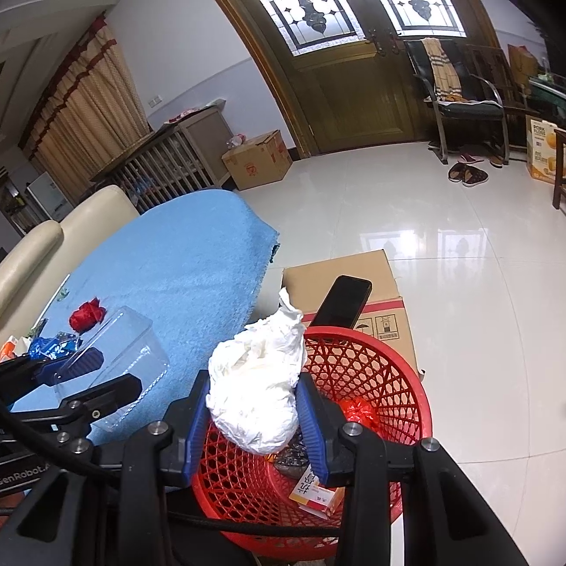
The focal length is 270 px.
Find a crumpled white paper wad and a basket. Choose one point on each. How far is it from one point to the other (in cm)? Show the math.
Crumpled white paper wad: pixel (257, 388), depth ≈ 10.5 cm
Basket: pixel (389, 392), depth ≈ 24.6 cm
Difference across the image ≈ 15.7 cm
Depth difference = 24.6 - 10.5 = 14.1 cm
Straight-line distance = sqrt(difference across the image^2 + depth difference^2) = sqrt(15.7^2 + 14.1^2) = 21.1 cm
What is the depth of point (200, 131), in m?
1.86
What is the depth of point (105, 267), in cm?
65.3
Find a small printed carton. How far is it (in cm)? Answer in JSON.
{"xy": [315, 490], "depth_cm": 22.7}
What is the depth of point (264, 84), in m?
1.76
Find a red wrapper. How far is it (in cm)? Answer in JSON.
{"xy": [357, 409], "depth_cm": 29.1}
